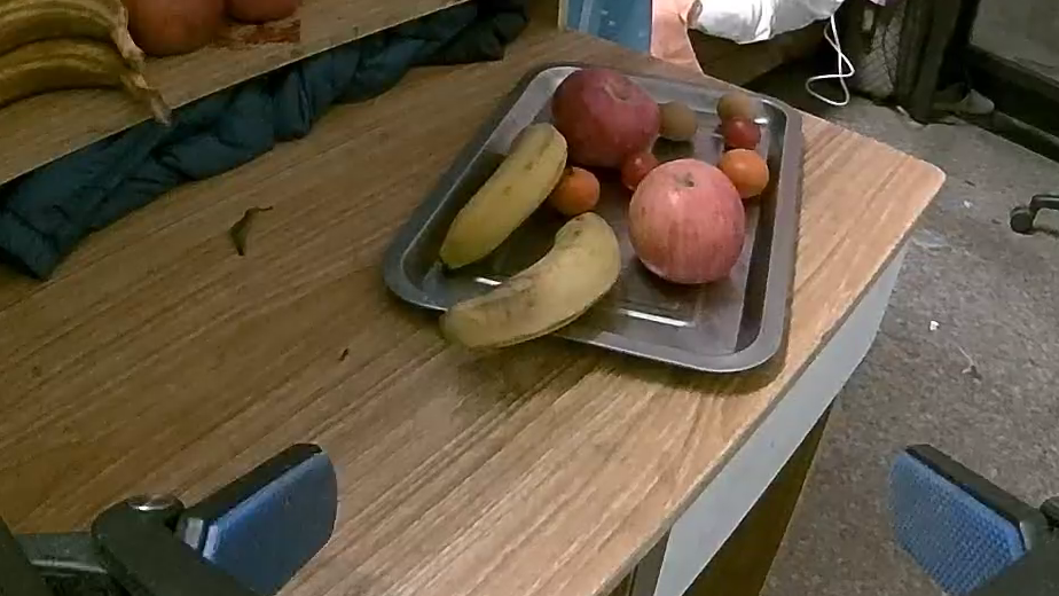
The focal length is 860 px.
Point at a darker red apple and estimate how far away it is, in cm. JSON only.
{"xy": [605, 117], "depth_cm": 52.0}
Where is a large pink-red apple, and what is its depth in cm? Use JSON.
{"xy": [687, 220], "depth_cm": 43.7}
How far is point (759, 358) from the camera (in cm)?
39.8
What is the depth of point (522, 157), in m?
0.465
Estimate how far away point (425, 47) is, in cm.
64.0
